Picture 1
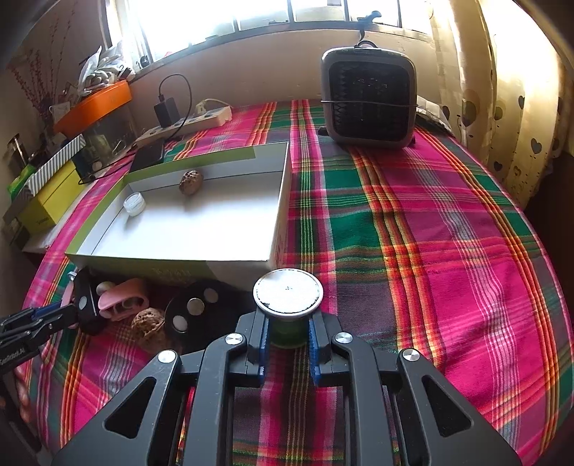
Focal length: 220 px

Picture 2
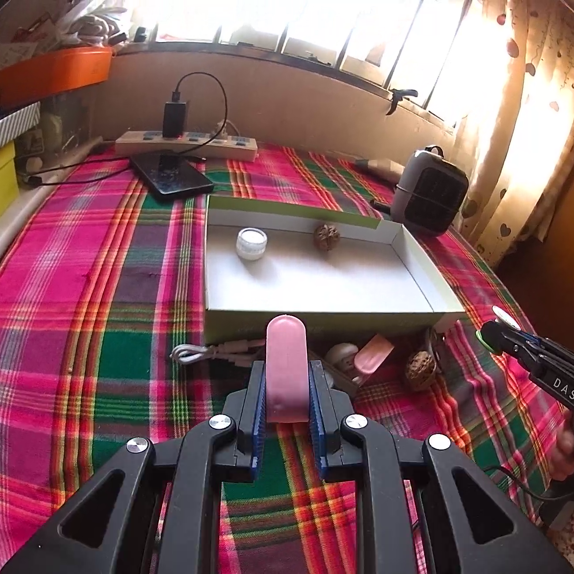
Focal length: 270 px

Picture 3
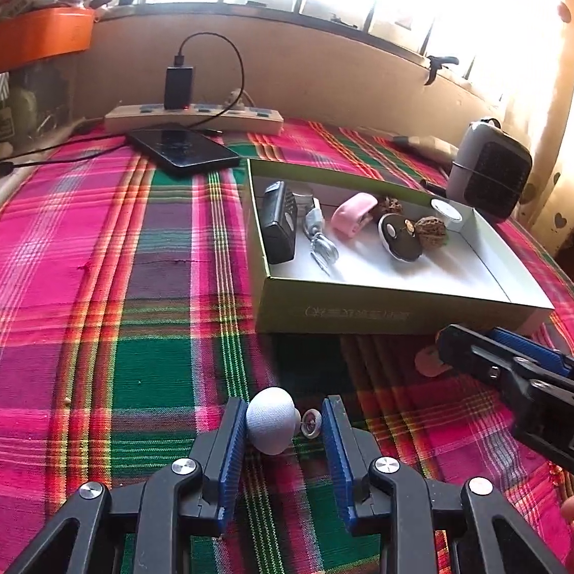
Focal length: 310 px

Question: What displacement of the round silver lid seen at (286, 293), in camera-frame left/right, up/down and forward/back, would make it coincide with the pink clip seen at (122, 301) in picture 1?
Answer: 0.120 m left, 0.019 m down, 0.022 m forward

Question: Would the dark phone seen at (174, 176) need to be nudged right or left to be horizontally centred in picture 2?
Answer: Right

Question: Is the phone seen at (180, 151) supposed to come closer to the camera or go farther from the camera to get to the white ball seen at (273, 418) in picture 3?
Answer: Closer

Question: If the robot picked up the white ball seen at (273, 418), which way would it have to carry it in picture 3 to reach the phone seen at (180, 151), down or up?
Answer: Up

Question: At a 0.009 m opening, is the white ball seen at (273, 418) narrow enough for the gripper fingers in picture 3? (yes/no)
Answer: No

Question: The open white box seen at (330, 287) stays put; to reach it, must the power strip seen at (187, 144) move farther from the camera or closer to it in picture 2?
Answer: Closer

